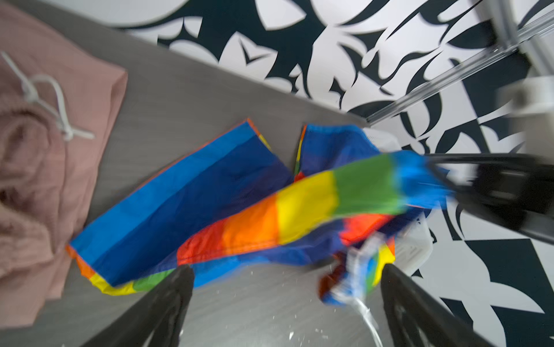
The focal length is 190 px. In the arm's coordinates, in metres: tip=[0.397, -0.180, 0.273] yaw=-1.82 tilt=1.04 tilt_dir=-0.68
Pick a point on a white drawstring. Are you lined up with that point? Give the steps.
White drawstring: pixel (72, 132)
Where the gripper would land if it went straight down: (179, 269)
Offset right in the picture ≈ -0.160 m
Offset up in the picture ≈ 0.151 m
Picture right, in the arm's axes = (cos(yaw), sin(yaw)) = (cos(-1.82), sin(-1.82)) = (-0.247, -0.969)
Picture up, in the arm's axes = (-sin(yaw), cos(yaw)) = (0.969, -0.247)
Move = offset right · picture right + offset up · picture up = -0.160 · (-0.247, -0.969) + 0.151 · (0.969, -0.247) = (0.186, 0.118) m
New position = tip + move = (0.397, -0.180) + (0.186, 0.118) = (0.583, -0.062) m
Length of the move = √(0.186² + 0.118²) = 0.220 m
Lined up (within 0.02 m)? 0.220 ≥ 0.02, so no
